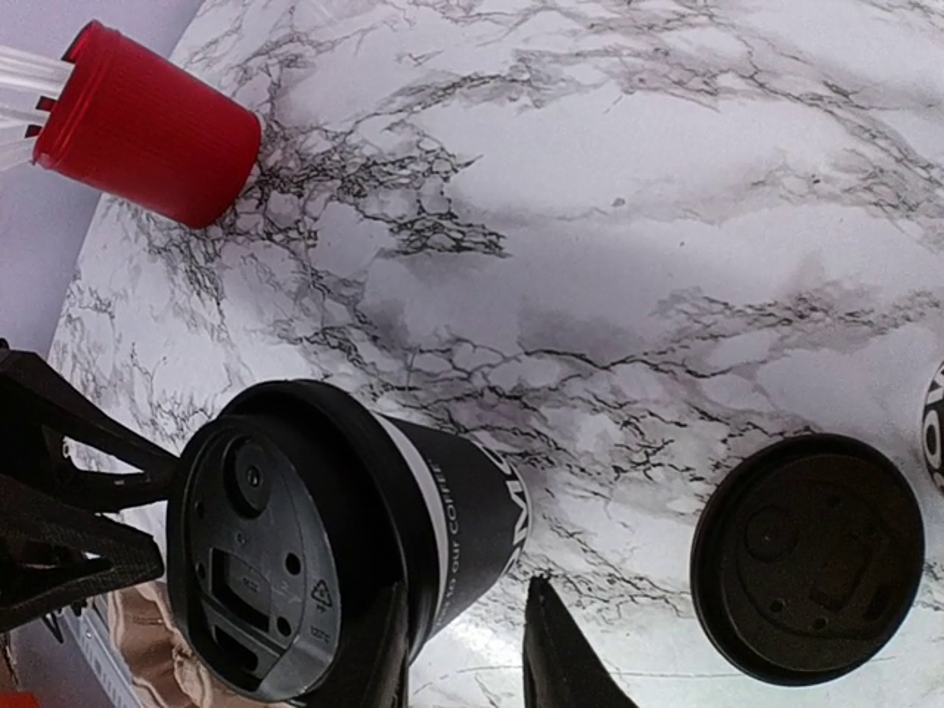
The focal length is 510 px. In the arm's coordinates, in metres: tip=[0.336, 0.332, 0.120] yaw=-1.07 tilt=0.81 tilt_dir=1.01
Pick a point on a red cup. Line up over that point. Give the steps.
Red cup: at (139, 132)
Spot straight below the gripper: (589, 535)
Offset right in the image ≈ -0.234 m
Offset up in the image ≈ 0.224 m
Image right, in the arm's axes = (cos(yaw), sin(yaw)) = (cos(-1.07), sin(-1.07)) = (0.480, -0.877)
Image up, in the arm's axes = (-sin(yaw), cos(yaw)) = (0.877, 0.480)
Move = offset right * image right + offset up * image up = -0.234 * (0.480, -0.877) + 0.224 * (0.877, 0.480) = (0.084, 0.313) m
Goal = tip + move = (0.336, 0.332) + (0.084, 0.313) = (0.420, 0.645) m
Distance to move = sqrt(0.084^2 + 0.313^2) = 0.324 m
Lined up before moving (within 0.02 m)? 0.324 >= 0.02, so no
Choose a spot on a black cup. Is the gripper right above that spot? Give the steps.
Black cup: at (316, 505)
Spot straight below the gripper: (589, 535)
Offset right in the image ≈ -0.024 m
Offset up in the image ≈ 0.021 m
Image right, in the arm's axes = (cos(yaw), sin(yaw)) = (cos(-1.07), sin(-1.07)) = (0.480, -0.877)
Image up, in the arm's axes = (-sin(yaw), cos(yaw)) = (0.877, 0.480)
Move = offset right * image right + offset up * image up = -0.024 * (0.480, -0.877) + 0.021 * (0.877, 0.480) = (0.007, 0.031) m
Goal = tip + move = (0.336, 0.332) + (0.007, 0.031) = (0.343, 0.363) m
Distance to move = sqrt(0.007^2 + 0.031^2) = 0.032 m
Lined up (within 0.02 m)? 0.032 >= 0.02, so no
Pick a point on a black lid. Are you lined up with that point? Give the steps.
Black lid: at (807, 552)
Spot straight below the gripper: (589, 535)
Offset right in the image ≈ 0.081 m
Offset up in the image ≈ -0.006 m
Image right, in the arm's axes = (cos(yaw), sin(yaw)) = (cos(-1.07), sin(-1.07)) = (0.480, -0.877)
Image up, in the arm's axes = (-sin(yaw), cos(yaw)) = (0.877, 0.480)
Move = offset right * image right + offset up * image up = 0.081 * (0.480, -0.877) + (-0.006) * (0.877, 0.480) = (0.034, -0.074) m
Goal = tip + move = (0.336, 0.332) + (0.034, -0.074) = (0.370, 0.258) m
Distance to move = sqrt(0.034^2 + (-0.074)^2) = 0.081 m
Lined up (within 0.02 m)? 0.081 >= 0.02, so no
